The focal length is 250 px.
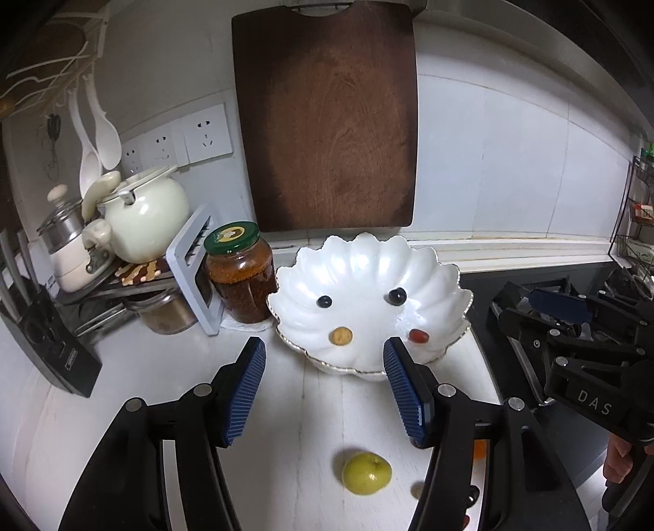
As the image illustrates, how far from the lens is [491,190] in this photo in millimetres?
390

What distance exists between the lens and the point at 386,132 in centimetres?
31.8

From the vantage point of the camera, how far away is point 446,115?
1.028 ft

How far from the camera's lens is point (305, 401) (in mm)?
282

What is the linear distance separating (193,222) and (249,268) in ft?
0.38

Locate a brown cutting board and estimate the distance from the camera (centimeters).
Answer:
(327, 119), 31.0 centimeters

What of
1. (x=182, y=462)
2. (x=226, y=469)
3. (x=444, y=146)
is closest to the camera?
(x=182, y=462)

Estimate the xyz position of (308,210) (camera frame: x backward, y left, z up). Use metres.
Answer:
(-0.401, 0.026, 0.109)

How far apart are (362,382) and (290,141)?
1.148 ft

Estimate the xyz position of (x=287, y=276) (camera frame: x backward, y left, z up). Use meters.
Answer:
(-0.382, 0.057, 0.001)

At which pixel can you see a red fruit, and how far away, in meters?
[419,336], 0.318 meters

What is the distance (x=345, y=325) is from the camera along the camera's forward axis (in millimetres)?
365

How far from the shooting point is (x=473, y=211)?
0.42 m

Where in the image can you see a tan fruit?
(341,336)

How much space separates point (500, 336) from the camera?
0.31 m

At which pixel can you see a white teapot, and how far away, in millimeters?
[143, 217], 278 millimeters

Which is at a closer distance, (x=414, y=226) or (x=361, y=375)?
(x=361, y=375)

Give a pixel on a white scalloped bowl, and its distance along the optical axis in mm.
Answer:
(433,270), 387 mm

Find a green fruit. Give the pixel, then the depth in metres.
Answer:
(367,474), 0.171 metres

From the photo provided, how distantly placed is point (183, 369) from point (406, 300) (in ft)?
1.19

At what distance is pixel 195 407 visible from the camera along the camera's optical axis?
0.07 meters

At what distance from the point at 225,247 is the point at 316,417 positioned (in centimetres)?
23.9
